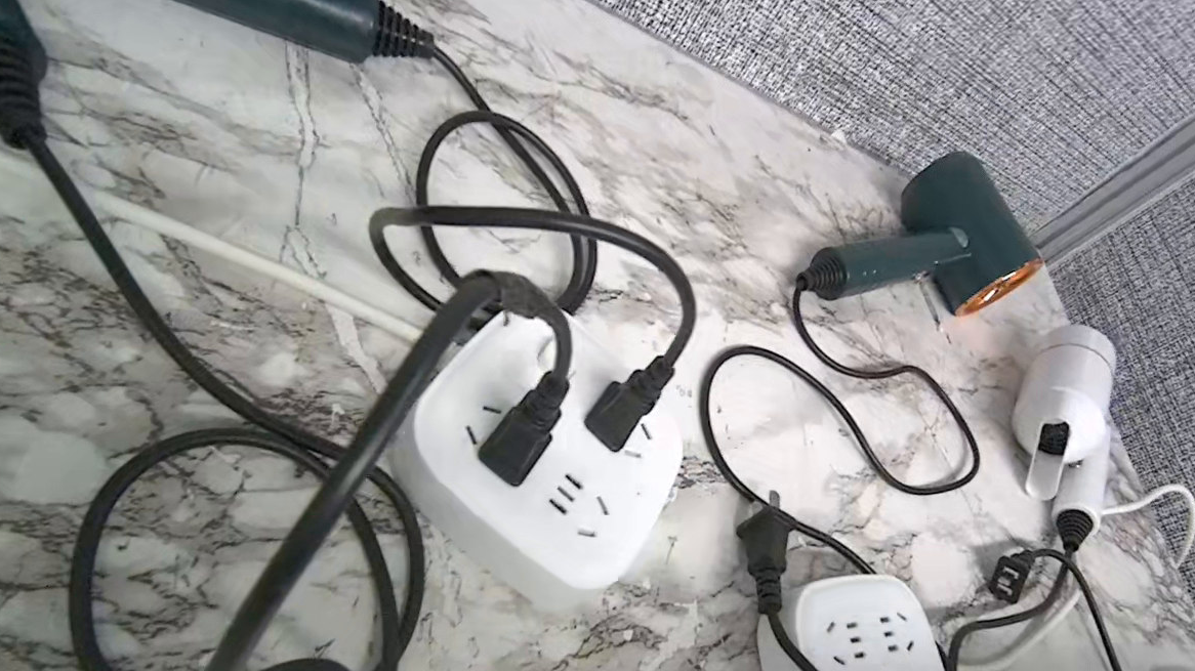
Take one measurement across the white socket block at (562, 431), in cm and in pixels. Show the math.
Actual span ≈ 9.8 cm
Edge pixels: (468, 555), (619, 359)
Apparent span = sqrt((619 - 468)^2 + (555 - 359)^2) = 247 px
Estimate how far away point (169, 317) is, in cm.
22.5
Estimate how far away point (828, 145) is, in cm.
57.0
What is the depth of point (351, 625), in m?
0.220
